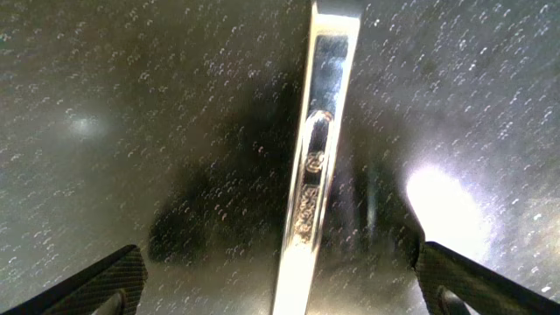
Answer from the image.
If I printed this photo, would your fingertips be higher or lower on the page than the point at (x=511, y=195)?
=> lower
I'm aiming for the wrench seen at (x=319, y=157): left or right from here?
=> right
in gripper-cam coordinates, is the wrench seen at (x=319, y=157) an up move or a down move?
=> up
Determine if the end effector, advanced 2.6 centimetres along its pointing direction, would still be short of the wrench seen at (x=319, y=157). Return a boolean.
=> false
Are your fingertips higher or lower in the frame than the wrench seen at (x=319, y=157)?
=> lower
